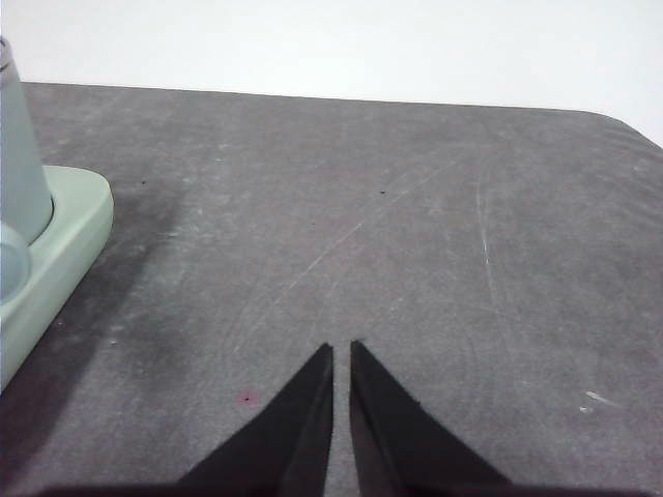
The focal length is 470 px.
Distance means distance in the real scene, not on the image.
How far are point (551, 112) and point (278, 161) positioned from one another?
44.7cm

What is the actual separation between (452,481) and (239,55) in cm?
67.3

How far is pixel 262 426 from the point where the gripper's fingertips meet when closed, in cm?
4.4

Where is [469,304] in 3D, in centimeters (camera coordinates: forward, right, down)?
(32.4, 9.0, 4.0)

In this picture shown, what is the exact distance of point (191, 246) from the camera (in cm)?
35.9

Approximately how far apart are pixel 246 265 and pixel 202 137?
25.5 centimetres

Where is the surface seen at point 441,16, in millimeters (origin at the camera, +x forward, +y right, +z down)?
(618, 134, -305)

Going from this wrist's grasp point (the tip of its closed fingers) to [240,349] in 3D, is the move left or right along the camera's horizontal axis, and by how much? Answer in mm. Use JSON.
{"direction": "left", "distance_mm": 60}

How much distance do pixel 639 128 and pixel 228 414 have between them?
2.381 ft

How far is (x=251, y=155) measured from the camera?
0.505 meters

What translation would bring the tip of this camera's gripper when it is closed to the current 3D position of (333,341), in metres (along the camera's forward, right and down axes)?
(0.164, -0.005, 0.028)

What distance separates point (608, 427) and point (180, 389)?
9.00 inches

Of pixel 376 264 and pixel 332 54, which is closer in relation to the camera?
pixel 376 264

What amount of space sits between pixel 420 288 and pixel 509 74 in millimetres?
458

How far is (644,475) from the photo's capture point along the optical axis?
227mm

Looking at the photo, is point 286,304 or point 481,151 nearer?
point 286,304

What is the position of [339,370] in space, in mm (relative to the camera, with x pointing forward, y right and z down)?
(268, 0, 71)

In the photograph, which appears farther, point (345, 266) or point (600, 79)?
point (600, 79)

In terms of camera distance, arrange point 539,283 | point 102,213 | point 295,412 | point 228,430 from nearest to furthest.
point 295,412 → point 228,430 → point 102,213 → point 539,283

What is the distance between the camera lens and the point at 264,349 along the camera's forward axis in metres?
0.278

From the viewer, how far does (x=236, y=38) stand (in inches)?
25.12

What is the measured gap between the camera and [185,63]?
2.156 ft

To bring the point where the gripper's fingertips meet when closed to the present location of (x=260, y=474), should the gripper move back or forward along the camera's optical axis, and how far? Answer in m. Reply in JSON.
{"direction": "back", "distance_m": 0.055}

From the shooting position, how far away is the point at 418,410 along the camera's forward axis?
0.086m

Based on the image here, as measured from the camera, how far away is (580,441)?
24.1cm

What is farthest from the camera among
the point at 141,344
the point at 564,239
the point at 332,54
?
the point at 332,54

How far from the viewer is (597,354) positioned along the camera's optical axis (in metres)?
0.293
